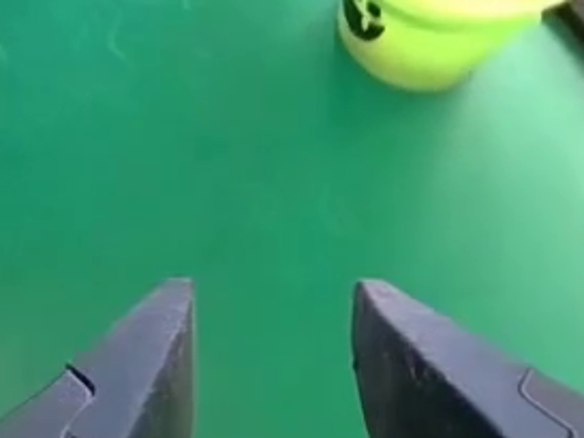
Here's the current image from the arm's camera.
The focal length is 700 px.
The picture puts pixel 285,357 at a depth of 40.6 centimeters.
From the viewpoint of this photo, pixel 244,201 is 43.9 centimeters away.
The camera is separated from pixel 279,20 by 50.3 centimeters.
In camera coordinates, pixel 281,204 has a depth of 44.5 centimeters.
